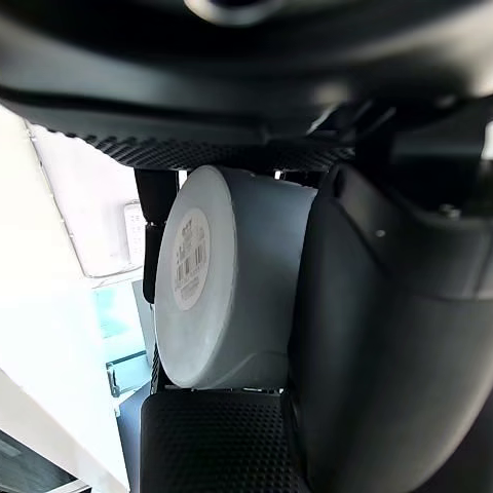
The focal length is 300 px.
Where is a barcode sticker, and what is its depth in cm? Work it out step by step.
Position in the image: (191, 238)
Opposite edges: (191, 210), (191, 307)
Size in the image = 307 - 210 = 97 px
Physical size ≈ 2.6 cm
Depth = focal length * physical size / size in the image = 300 * 2.6 / 97 = 8.0 cm
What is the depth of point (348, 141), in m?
0.06
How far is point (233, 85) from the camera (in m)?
0.04
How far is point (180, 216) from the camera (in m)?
0.09
